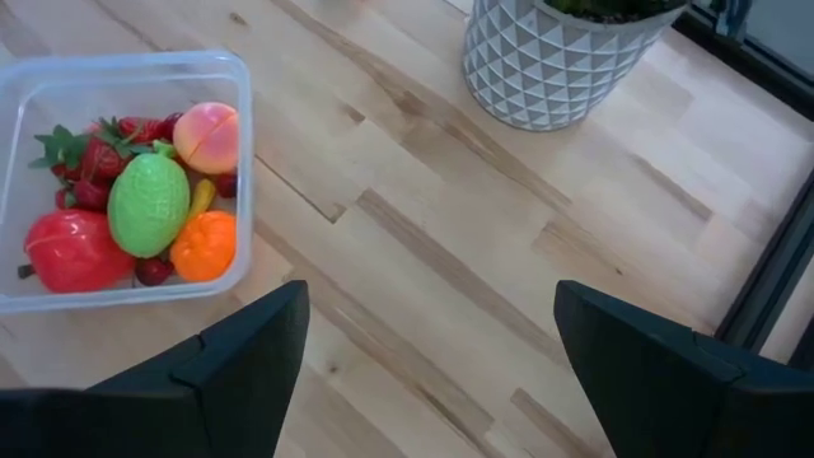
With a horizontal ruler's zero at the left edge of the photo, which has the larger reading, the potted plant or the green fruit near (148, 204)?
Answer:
the potted plant
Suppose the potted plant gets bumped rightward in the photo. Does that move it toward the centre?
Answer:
no
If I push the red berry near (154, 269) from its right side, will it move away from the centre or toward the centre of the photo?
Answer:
away from the centre
